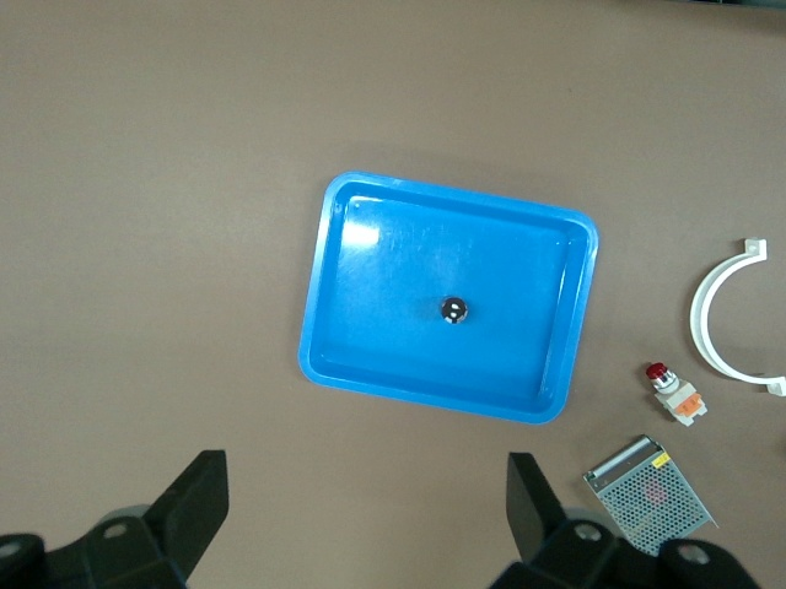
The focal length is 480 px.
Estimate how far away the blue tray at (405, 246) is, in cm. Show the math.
Physical span ≈ 33.3 cm
Opposite edges: (312, 273), (581, 322)
Span in the image = √((581 − 312)² + (322 − 273)²) = 273 px
Depth = focal length × physical span / span in the image = 480 × 33.3 / 273 = 58.5 cm
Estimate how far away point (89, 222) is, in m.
0.61
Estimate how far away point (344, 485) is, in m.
0.63
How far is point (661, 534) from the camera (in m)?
0.58
